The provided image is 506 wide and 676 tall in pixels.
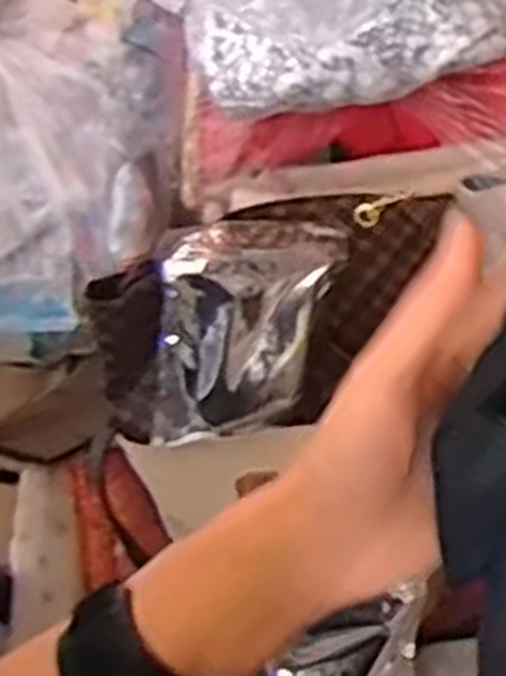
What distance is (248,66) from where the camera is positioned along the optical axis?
77.5 centimetres

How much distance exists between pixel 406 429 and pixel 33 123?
1.947 feet

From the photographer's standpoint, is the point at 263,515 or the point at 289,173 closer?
the point at 263,515

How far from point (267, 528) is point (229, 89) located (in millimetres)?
504

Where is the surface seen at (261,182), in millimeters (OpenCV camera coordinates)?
(8, -132, 854)

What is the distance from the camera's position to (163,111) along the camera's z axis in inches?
33.61

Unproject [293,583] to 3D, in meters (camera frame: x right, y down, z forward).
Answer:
(0.015, 0.084, 0.355)

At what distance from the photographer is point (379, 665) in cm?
96.6

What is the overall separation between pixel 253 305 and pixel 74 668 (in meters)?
0.486

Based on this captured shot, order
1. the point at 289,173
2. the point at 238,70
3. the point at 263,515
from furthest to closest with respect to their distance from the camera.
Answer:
1. the point at 289,173
2. the point at 238,70
3. the point at 263,515

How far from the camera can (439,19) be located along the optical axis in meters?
0.757

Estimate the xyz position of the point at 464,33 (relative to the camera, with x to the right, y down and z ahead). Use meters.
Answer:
(0.164, -0.238, 0.761)

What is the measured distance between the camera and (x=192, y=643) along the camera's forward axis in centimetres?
37.0

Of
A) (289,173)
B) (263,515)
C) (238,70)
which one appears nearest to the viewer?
(263,515)

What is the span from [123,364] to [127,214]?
130mm

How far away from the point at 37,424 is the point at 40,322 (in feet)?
0.661

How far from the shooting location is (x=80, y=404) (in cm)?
103.7

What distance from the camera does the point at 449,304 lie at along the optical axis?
0.325m

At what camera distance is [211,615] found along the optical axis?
36.6cm

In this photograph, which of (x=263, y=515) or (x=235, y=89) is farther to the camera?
(x=235, y=89)

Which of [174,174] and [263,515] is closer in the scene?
[263,515]

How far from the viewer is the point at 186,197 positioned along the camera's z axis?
0.876 meters

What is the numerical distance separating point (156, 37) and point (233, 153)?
0.115m
